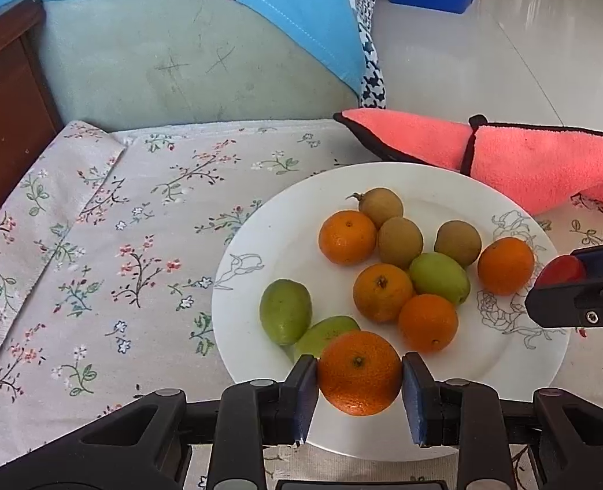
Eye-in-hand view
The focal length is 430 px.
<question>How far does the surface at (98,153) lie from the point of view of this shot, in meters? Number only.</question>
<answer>0.369</answer>
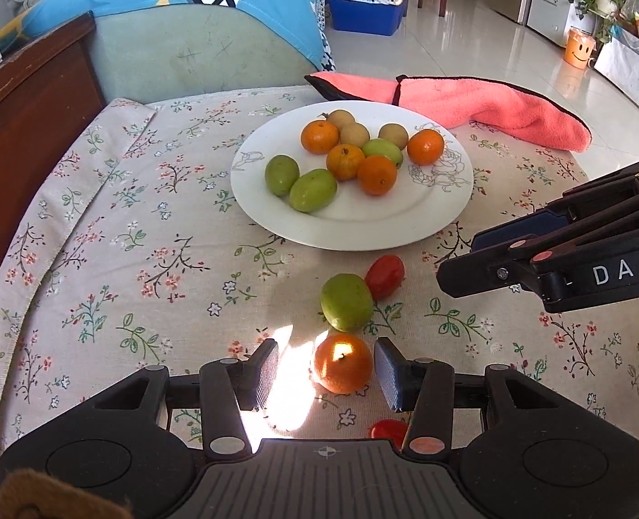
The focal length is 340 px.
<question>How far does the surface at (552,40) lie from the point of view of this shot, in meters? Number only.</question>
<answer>1.751</answer>
